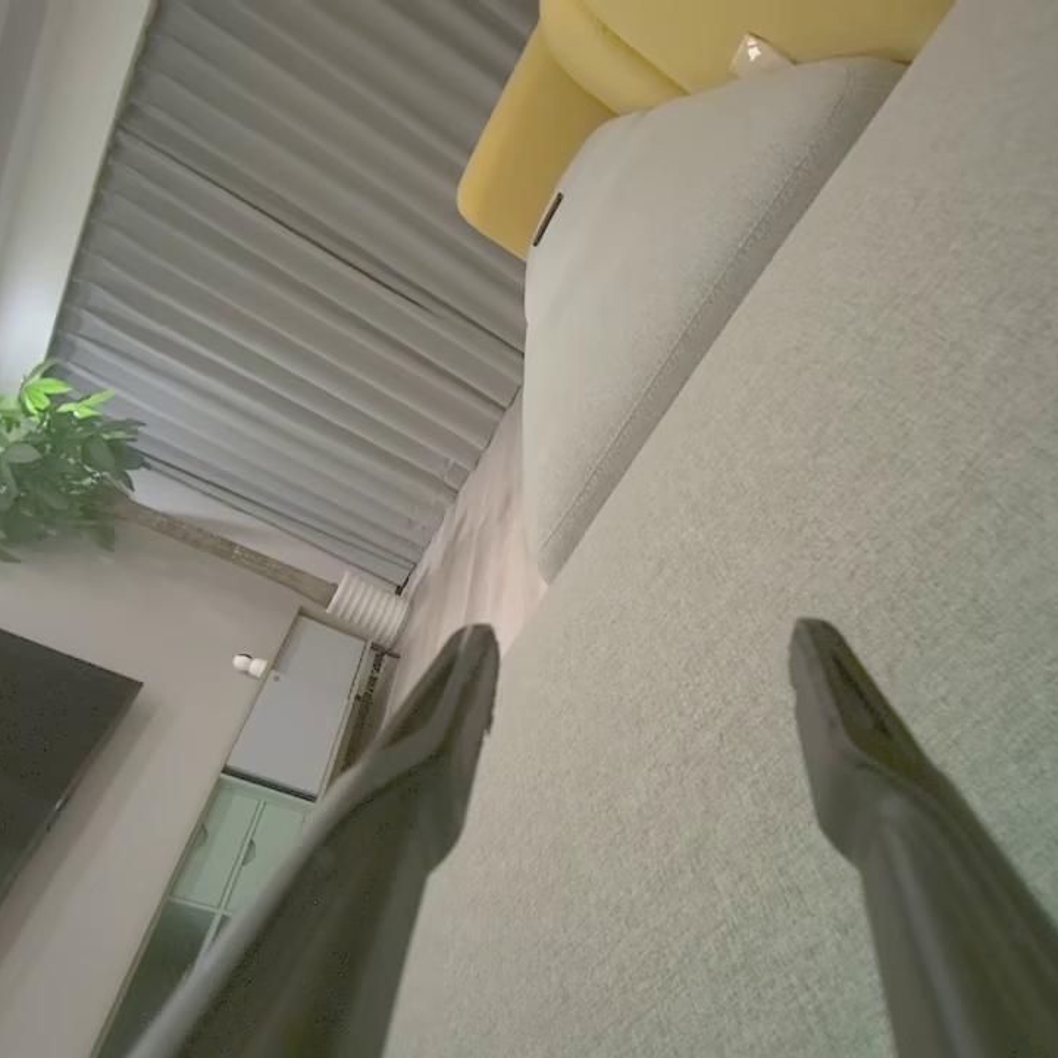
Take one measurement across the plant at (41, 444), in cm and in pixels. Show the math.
Actual span ≈ 75.2 cm
Edges: (31, 370), (55, 539)
Apparent span = √((55 - 31)² + (539 - 370)²) = 171 px
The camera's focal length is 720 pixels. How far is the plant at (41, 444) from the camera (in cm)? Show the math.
Depth = focal length × actual span / apparent span = 720 × 75.2 / 171 = 316.6 cm
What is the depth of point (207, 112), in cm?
316.7
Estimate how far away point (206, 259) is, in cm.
345.8
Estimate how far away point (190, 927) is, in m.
2.04
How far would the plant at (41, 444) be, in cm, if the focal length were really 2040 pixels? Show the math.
Depth = focal length × actual span / apparent span = 2040 × 75.2 / 171 = 897.1 cm
